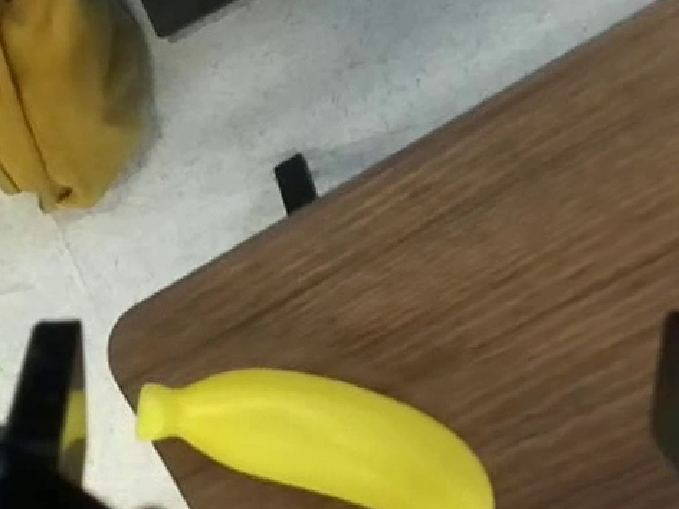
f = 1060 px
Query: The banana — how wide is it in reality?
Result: 0.031 metres
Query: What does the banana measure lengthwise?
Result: 0.099 metres
